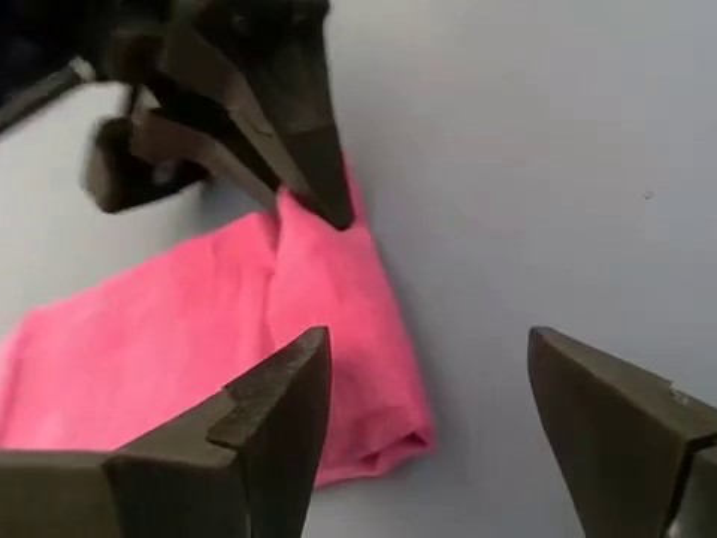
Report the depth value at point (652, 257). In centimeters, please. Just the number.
12
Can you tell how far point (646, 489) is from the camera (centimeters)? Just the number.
6
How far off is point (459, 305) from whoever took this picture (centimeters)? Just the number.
14
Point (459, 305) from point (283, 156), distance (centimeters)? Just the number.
8
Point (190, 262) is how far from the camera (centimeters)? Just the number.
22
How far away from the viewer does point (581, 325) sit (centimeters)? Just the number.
12
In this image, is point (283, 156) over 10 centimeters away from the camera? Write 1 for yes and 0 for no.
1
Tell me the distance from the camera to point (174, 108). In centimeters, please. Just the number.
20
